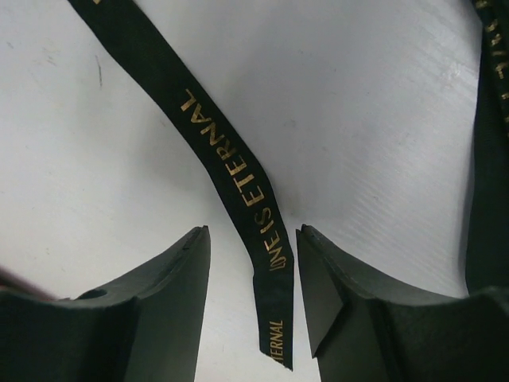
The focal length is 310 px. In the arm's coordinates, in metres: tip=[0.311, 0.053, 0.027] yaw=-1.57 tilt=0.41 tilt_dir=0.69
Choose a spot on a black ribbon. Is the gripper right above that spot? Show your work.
Black ribbon: at (248, 178)
Spot straight below the gripper: (258, 207)
Gap right in the picture: about -0.006 m
Gap up in the picture: about 0.016 m
Picture right, in the arm's axes = (cos(yaw), sin(yaw)) = (cos(-1.57), sin(-1.57)) = (0.001, -1.000)
Picture up, in the arm's axes = (-sin(yaw), cos(yaw)) = (1.000, 0.001)
Move = gap right * picture right + gap up * picture up = -0.006 * (0.001, -1.000) + 0.016 * (1.000, 0.001) = (0.016, 0.006) m
Goal = tip + move = (0.311, 0.053) + (0.016, 0.006) = (0.327, 0.059) m
Distance to move = sqrt(0.016^2 + 0.006^2) = 0.017 m
Lined up (within 0.02 m)? 0.017 < 0.02, so yes
